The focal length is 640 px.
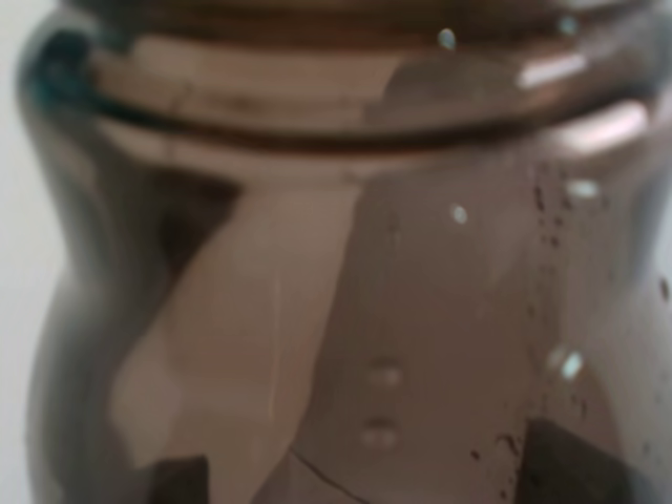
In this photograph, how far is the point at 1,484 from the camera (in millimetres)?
239

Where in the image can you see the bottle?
(347,264)
